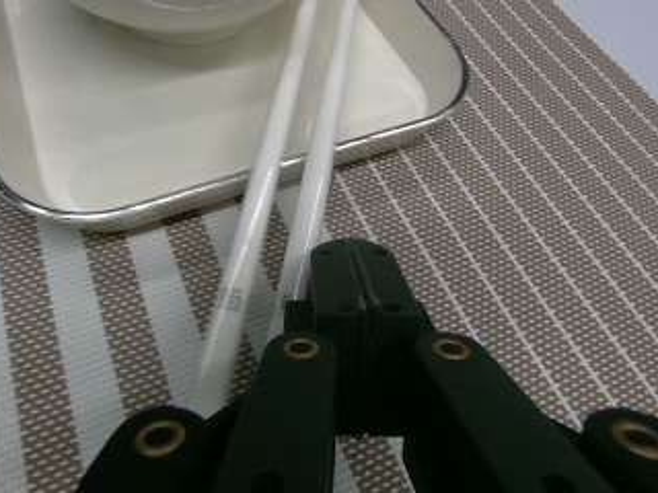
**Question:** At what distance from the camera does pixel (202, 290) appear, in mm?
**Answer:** about 123 mm

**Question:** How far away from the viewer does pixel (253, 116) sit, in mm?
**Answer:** about 153 mm

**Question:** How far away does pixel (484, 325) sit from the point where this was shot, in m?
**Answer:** about 0.13 m

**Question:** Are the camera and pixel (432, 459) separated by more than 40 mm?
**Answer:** yes

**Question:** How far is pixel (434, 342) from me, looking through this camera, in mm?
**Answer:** about 73 mm

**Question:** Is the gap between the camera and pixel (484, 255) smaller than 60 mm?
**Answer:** no

